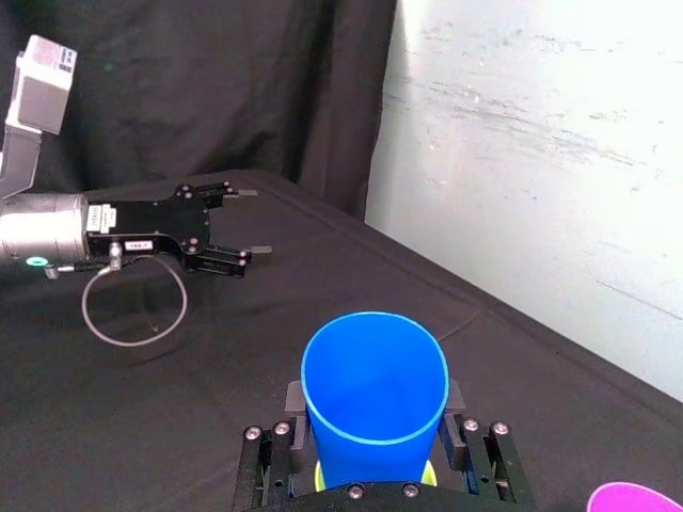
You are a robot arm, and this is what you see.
Seen from the camera, the spot at pixel (416, 494) lies at a depth of 11.8 centimeters.
Seen from the camera, the spot at pixel (460, 159) lies at a depth of 82.3 centimeters.
Seen from the camera, the spot at pixel (473, 354) lies at a depth of 42.8 centimeters.
